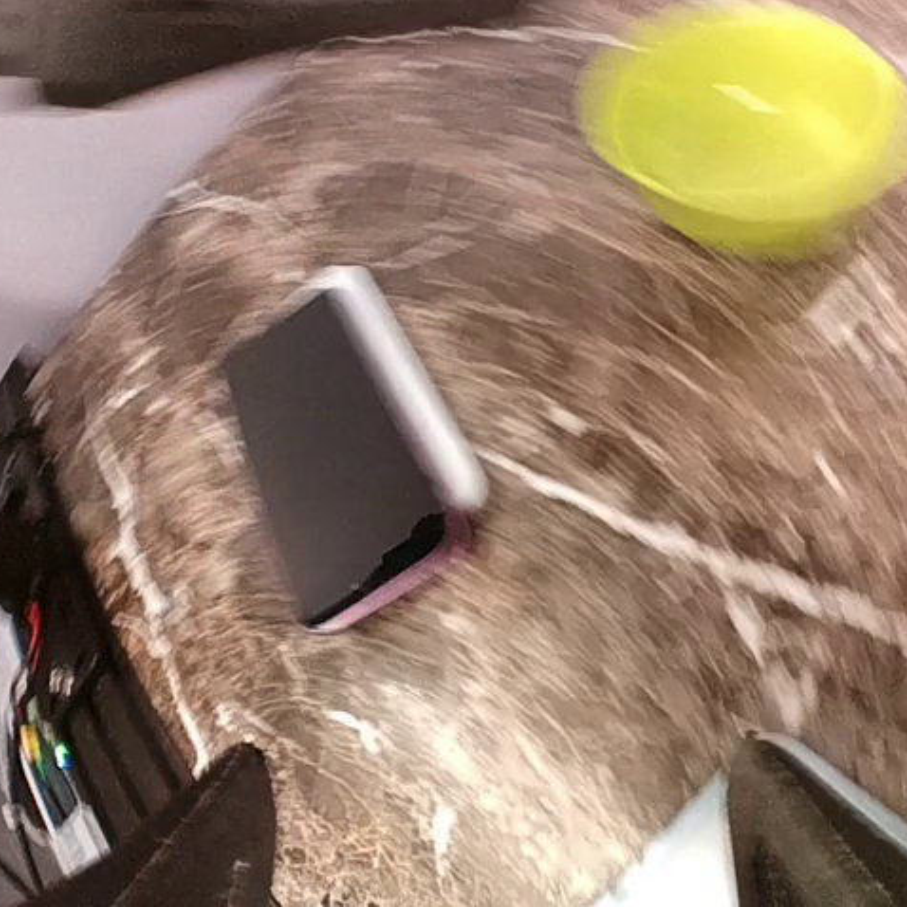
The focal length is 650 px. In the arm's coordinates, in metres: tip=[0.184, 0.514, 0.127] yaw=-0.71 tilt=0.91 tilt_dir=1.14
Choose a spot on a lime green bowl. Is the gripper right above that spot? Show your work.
Lime green bowl: at (759, 124)
Where the gripper would land: (621, 751)
Gap right in the picture ≈ 0.085 m
Gap up in the picture ≈ 0.227 m
Picture right, in the arm's axes = (cos(yaw), sin(yaw)) = (cos(-0.71), sin(-0.71)) = (0.758, -0.652)
Picture up, in the arm's axes = (-sin(yaw), cos(yaw)) = (0.652, 0.758)
Move = gap right × picture right + gap up × picture up = 0.085 × (0.758, -0.652) + 0.227 × (0.652, 0.758) = (0.212, 0.117) m
New position = tip + move = (0.184, 0.514) + (0.212, 0.117) = (0.396, 0.631) m
Length of the move = √(0.212² + 0.117²) = 0.242 m
Lined up (within 0.02 m)? 0.242 ≥ 0.02, so no
